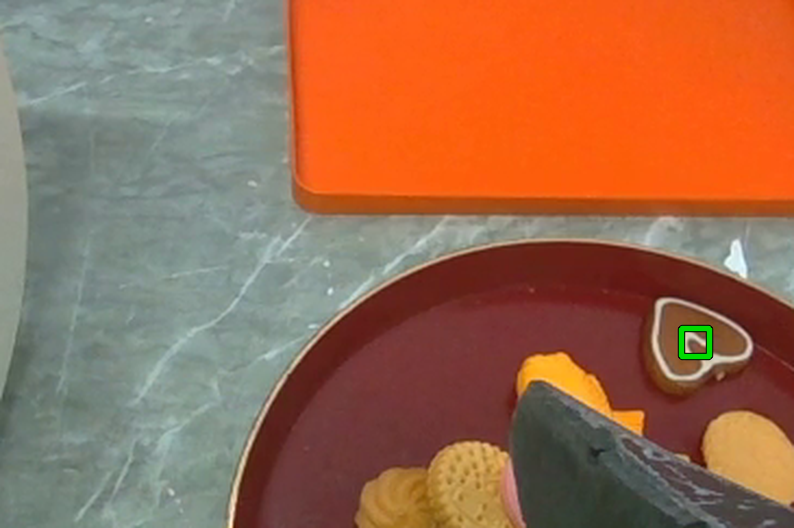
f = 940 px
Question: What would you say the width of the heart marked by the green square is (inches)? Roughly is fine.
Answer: 2 inches

